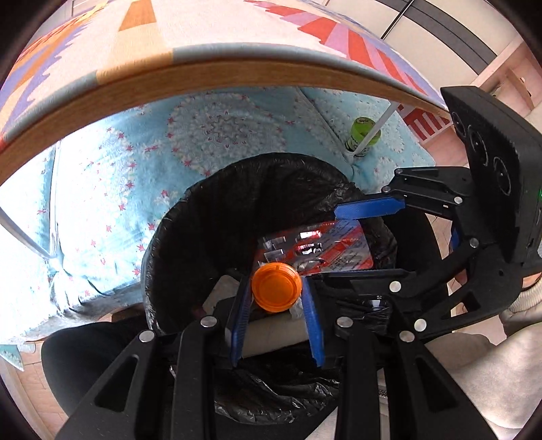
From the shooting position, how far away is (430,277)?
0.091 m

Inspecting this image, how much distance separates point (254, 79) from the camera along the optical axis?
0.221 feet

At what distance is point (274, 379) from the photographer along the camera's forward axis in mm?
160

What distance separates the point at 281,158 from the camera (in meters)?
0.178

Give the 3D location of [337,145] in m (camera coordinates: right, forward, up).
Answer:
(0.150, 0.468, 0.212)

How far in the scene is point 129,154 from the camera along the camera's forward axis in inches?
10.85

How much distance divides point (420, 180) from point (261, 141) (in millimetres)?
304

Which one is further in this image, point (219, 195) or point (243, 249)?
point (243, 249)

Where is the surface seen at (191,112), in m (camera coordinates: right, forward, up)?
(-0.168, 0.338, 0.236)

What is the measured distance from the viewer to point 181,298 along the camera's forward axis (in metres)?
0.157

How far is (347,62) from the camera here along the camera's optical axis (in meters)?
0.080

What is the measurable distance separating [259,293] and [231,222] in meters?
0.106

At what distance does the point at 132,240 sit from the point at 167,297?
0.624 feet

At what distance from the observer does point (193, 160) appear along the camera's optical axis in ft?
1.019

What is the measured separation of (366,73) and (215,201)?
146 millimetres

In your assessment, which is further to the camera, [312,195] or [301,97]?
[301,97]

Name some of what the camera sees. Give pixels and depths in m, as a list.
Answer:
- black bag (203, 217): 0.164 m
- light blue bedspread (111, 190): 0.253 m
- pack (321, 245): 0.156 m
- cardboard tube (271, 333): 0.248 m
- orange bottle cap (275, 287): 0.124 m

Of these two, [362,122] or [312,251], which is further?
[362,122]
